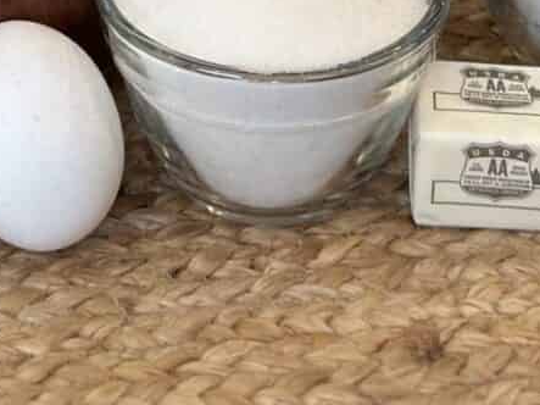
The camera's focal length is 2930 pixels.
### Camera distance of the white egg at pixel (34, 137)?
Roughly 0.763 metres.

### how far away is the surface at (497, 172) from the camera in this shot
Roughly 0.787 metres.

### From the camera, how far is the glass bowl of sugar at pixel (270, 43)?
Roughly 0.772 metres.

### From where this photo was taken, how far away is the surface at (443, 227)?
Roughly 0.800 metres.

### Report the point-to-point distance between the glass bowl of sugar at pixel (270, 43) and the white egg at pixel (34, 137).
Roughly 0.066 metres.

### Estimate depth: the surface at (523, 81).
Roughly 0.797 metres.

